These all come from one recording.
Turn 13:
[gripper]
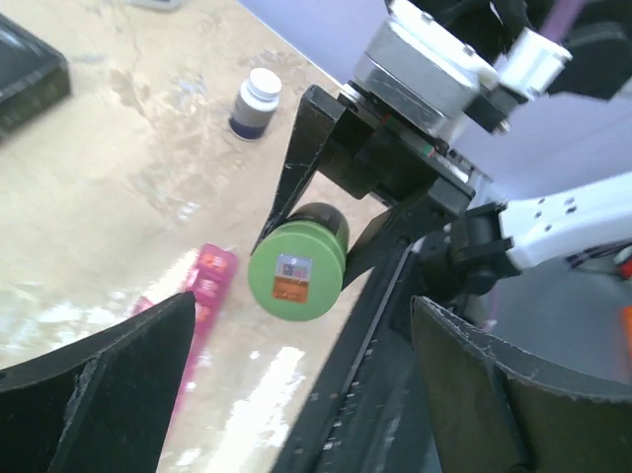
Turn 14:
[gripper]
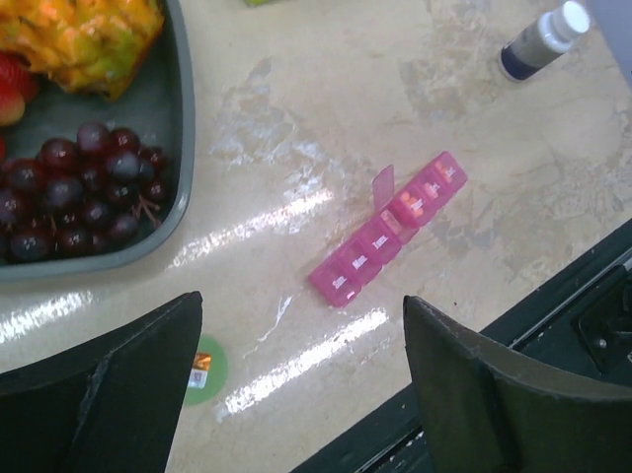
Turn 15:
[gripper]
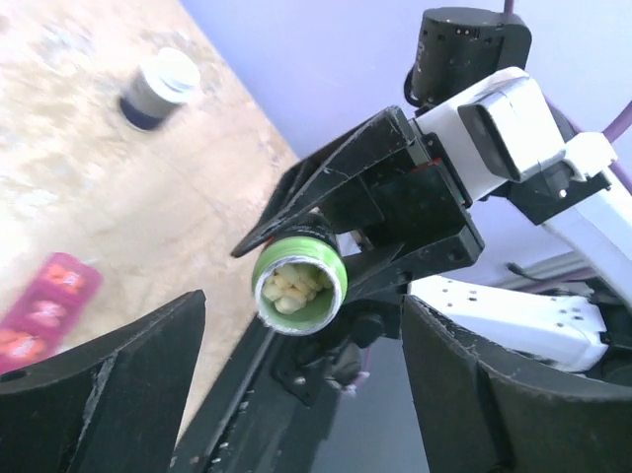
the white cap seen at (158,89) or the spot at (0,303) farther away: white cap seen at (158,89)
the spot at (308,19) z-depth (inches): 22.3
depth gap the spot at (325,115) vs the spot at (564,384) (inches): 22.6
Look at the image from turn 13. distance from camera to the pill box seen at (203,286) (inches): 15.3
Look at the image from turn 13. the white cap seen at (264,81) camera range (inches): 18.1
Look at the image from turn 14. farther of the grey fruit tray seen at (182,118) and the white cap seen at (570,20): white cap
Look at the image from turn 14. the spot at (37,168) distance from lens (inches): 8.9
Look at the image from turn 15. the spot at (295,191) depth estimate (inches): 9.4
